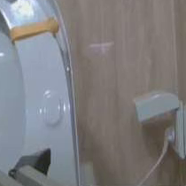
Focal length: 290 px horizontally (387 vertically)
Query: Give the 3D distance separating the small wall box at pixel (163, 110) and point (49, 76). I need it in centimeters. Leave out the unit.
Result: 34.6
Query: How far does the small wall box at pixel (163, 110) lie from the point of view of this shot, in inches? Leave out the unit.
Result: 29.4
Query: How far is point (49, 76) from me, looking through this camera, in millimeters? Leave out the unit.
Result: 532
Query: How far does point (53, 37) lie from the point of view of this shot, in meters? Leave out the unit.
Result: 0.554
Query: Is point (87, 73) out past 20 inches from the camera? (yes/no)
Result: Yes.
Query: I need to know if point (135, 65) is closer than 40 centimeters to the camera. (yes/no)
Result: No.
